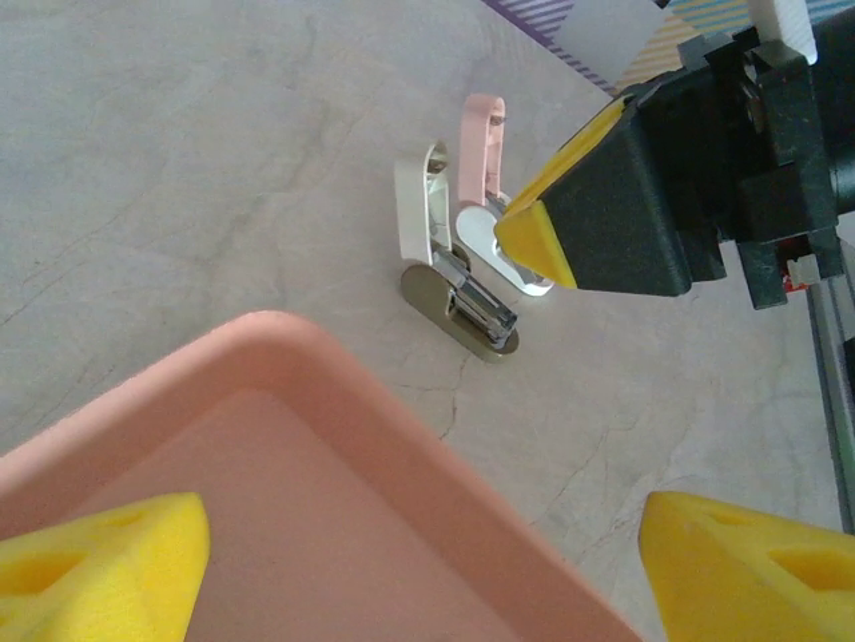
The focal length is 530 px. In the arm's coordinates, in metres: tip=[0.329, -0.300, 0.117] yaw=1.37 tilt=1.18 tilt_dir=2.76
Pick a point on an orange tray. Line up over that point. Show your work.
Orange tray: pixel (354, 531)
Where the gripper would land: (297, 619)
Offset right in the picture ≈ 0.016 m
Offset up in the picture ≈ 0.029 m
Picture right, in the arm's axes = (cos(yaw), sin(yaw)) = (cos(1.37), sin(1.37)) = (0.199, 0.980)
Picture up, in the arm's axes = (-sin(yaw), cos(yaw)) = (-0.980, 0.199)
Move = offset right × picture right + offset up × picture up = 0.016 × (0.199, 0.980) + 0.029 × (-0.980, 0.199) = (-0.025, 0.021) m
Target = tip + move = (0.329, -0.300) + (-0.025, 0.021) = (0.304, -0.279) m
Distance to move = √((-0.025)² + 0.021²) = 0.033 m
Already lined up (within 0.02 m)? 0.033 ≥ 0.02, so no
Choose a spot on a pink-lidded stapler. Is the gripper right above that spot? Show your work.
Pink-lidded stapler: pixel (482, 199)
Where the gripper would land: (297, 619)
Offset right in the picture ≈ 0.064 m
Offset up in the picture ≈ 0.198 m
Picture right, in the arm's axes = (cos(yaw), sin(yaw)) = (cos(1.37), sin(1.37)) = (0.199, 0.980)
Picture up, in the arm's axes = (-sin(yaw), cos(yaw)) = (-0.980, 0.199)
Move = offset right × picture right + offset up × picture up = 0.064 × (0.199, 0.980) + 0.198 × (-0.980, 0.199) = (-0.181, 0.102) m
Target = tip + move = (0.329, -0.300) + (-0.181, 0.102) = (0.148, -0.198) m
Distance to move = √((-0.181)² + 0.102²) = 0.208 m
Lined up (within 0.02 m)? 0.208 ≥ 0.02, so no
